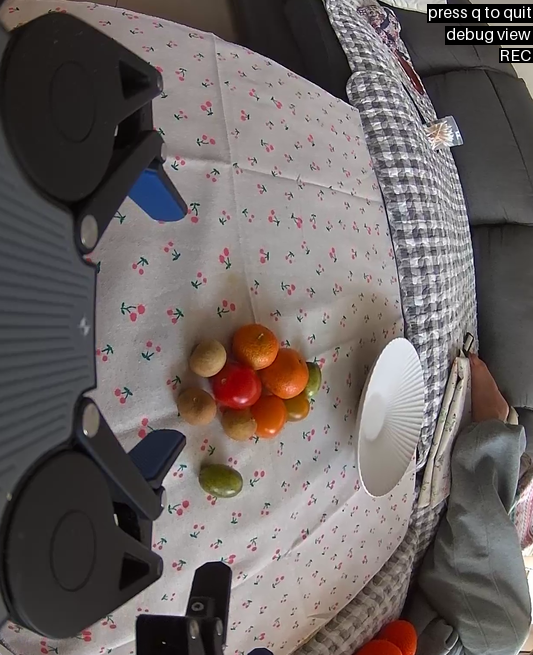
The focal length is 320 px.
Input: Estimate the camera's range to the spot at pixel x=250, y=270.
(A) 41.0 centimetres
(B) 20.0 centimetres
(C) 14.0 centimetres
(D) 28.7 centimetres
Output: D
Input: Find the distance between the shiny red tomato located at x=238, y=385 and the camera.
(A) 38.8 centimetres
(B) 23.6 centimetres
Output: B
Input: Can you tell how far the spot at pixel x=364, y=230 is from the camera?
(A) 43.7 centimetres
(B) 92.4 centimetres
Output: A
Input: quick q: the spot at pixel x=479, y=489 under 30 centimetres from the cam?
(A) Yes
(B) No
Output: B
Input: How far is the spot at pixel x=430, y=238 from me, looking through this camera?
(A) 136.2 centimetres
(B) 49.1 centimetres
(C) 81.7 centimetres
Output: B
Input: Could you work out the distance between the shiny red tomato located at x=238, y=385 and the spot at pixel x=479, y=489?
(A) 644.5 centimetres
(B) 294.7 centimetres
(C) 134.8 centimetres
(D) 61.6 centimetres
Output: D
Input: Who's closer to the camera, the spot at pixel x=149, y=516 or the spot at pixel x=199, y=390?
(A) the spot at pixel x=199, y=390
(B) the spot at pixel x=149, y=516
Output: B
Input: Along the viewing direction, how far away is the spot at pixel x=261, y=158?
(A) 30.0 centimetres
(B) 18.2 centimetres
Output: A
